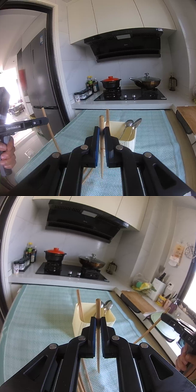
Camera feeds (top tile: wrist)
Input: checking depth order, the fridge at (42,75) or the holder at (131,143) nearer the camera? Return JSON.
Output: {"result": "holder"}
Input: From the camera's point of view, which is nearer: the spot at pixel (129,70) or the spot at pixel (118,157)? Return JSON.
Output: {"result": "spot at pixel (118,157)"}
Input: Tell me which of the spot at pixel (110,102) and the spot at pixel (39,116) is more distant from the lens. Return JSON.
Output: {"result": "spot at pixel (39,116)"}
